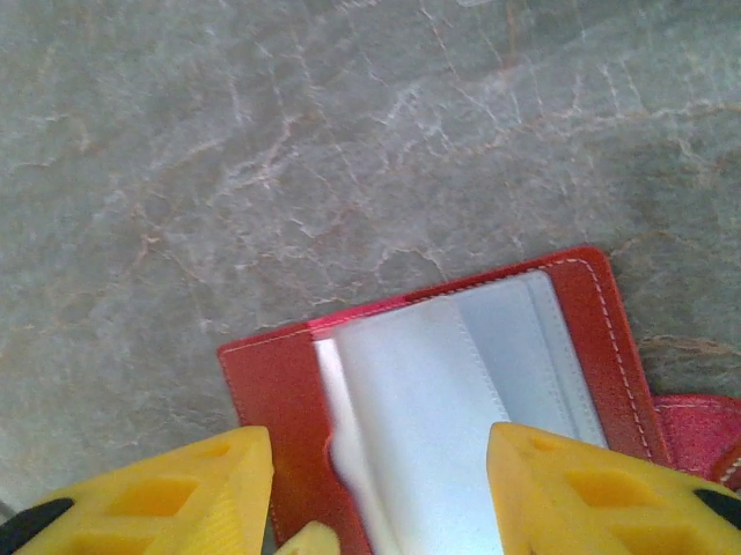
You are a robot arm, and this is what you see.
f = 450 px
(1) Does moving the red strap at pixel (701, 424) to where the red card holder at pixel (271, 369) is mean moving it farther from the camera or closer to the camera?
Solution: farther
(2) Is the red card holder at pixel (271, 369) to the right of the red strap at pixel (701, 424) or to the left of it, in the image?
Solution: left
